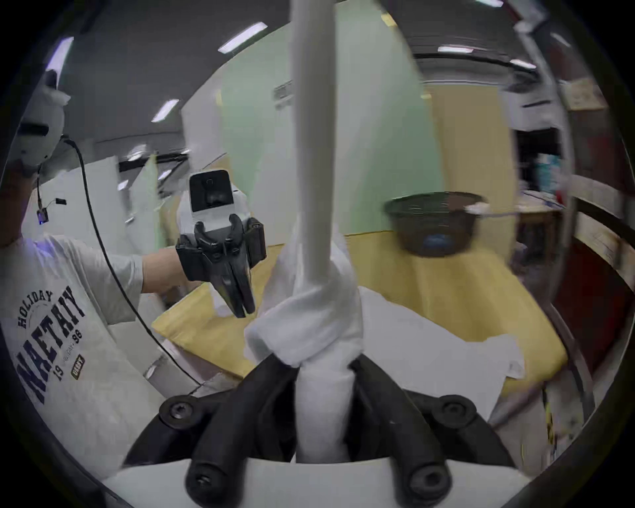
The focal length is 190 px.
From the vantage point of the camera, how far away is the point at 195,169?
1.14 m

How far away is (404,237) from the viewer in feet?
1.80

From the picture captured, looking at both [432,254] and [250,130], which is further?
[250,130]

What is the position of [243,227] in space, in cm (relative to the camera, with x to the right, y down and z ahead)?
(-7.1, -2.6, 17.0)

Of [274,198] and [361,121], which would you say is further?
[274,198]

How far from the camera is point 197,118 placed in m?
0.97

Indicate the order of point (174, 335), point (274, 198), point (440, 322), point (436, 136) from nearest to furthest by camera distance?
1. point (440, 322)
2. point (174, 335)
3. point (436, 136)
4. point (274, 198)

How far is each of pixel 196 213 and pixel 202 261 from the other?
5.4 centimetres

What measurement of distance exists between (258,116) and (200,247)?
1.06m

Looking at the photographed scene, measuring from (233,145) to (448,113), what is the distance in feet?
3.90

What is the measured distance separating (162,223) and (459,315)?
2.43 m

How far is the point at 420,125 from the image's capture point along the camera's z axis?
60.6 cm

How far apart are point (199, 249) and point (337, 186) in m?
0.80

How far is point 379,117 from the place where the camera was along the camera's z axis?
0.66 meters

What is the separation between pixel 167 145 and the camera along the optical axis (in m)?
3.74

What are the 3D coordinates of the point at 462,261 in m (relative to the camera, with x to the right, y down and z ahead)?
(0.415, 0.022, 0.436)

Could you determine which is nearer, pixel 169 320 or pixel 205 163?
pixel 169 320

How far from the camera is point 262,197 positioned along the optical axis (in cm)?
102.1

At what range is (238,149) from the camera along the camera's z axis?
37.61 inches

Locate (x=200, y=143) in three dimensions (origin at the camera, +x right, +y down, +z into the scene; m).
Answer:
(-0.854, -0.806, 1.040)

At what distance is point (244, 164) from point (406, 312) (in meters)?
1.10

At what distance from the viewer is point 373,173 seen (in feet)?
2.54

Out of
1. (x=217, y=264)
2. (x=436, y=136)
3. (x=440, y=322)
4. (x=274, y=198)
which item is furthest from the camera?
(x=274, y=198)
